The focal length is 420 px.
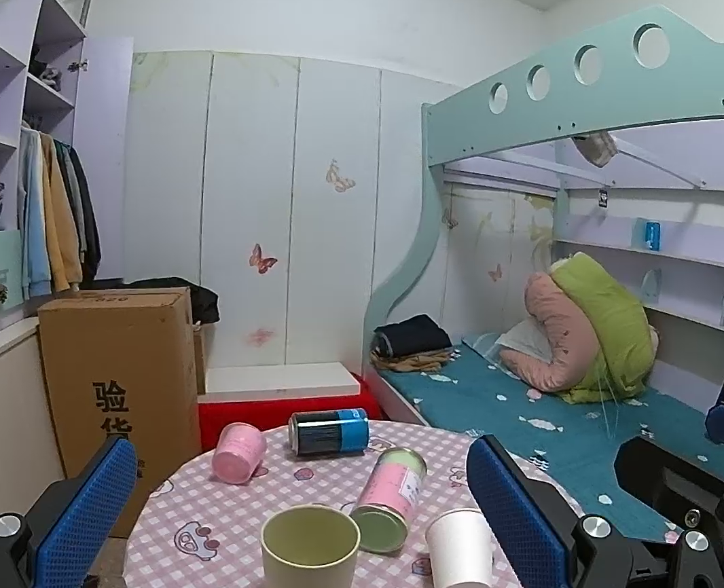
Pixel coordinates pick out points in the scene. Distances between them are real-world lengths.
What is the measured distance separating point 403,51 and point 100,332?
1.880 metres

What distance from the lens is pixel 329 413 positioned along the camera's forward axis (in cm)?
59.4

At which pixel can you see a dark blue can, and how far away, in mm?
[330, 432], 573 mm

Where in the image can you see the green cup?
(310,566)

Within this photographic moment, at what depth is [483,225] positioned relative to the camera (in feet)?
6.939

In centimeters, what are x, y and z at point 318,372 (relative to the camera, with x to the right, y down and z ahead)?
(-18.8, 34.7, 182.3)

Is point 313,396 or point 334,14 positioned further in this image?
point 334,14

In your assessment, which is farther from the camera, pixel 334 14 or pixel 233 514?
pixel 334 14

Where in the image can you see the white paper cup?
(458,557)

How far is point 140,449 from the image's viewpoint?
1063mm

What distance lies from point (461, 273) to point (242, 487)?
1.796 meters

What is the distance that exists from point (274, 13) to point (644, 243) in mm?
2026

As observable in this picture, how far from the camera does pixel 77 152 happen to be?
1.380m

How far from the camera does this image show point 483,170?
2025 mm

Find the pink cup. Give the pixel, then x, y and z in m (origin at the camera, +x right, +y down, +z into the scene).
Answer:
(238, 452), at (-0.155, 0.203, 0.489)

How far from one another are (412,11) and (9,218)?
6.889ft

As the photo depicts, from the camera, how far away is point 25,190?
972mm

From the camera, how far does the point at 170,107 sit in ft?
5.135

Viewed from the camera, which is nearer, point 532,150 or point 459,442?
point 459,442

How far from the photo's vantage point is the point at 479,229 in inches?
83.13

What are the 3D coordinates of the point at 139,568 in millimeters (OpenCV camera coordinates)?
(-217, 279, 310)

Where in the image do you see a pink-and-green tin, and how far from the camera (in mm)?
(388, 500), 392 mm
